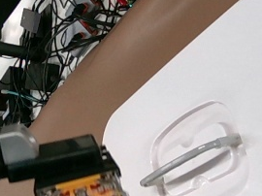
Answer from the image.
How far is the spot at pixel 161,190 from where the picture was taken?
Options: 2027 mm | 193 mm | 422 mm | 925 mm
422 mm
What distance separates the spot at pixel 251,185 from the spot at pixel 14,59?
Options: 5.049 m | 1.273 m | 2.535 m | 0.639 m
1.273 m
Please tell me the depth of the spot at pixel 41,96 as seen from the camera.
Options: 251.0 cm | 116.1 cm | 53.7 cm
116.1 cm
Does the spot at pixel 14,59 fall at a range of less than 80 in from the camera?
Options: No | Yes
Yes
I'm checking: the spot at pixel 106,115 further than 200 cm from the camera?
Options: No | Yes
No
